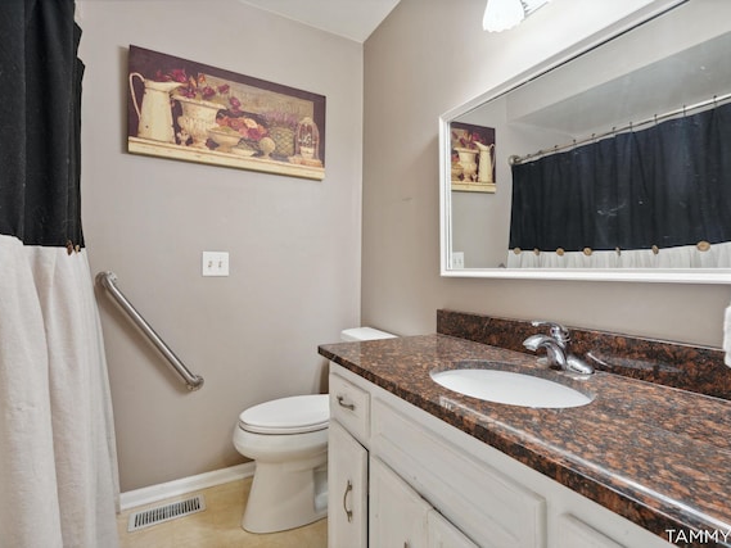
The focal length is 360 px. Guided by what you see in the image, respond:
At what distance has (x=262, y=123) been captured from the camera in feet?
6.14

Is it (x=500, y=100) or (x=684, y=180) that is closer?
(x=684, y=180)

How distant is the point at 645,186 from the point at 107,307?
6.53 ft

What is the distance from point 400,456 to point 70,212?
1.18 metres

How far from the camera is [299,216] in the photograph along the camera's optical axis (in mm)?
1986

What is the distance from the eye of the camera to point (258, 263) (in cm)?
188

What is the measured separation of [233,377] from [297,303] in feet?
1.60

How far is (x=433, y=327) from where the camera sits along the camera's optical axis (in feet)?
5.14

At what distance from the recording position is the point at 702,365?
2.33 ft

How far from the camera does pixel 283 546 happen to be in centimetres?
140

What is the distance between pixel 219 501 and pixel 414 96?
2.09 m

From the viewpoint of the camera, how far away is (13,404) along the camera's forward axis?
73 centimetres

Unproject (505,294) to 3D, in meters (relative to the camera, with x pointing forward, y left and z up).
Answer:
(1.22, -0.49, -0.07)

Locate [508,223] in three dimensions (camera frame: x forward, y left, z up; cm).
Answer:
(122, -50, 17)

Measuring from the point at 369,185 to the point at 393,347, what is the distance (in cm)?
117

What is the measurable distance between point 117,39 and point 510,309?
200cm

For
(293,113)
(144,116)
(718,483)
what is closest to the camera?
(718,483)

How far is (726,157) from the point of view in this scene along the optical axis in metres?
0.71

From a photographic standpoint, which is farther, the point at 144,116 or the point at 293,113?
the point at 293,113

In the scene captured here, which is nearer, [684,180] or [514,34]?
[684,180]

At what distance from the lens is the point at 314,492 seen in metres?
1.57

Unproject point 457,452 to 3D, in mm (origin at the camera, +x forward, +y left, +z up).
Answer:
(655, -173, -330)

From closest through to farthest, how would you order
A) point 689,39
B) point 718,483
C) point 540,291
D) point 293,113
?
1. point 718,483
2. point 689,39
3. point 540,291
4. point 293,113
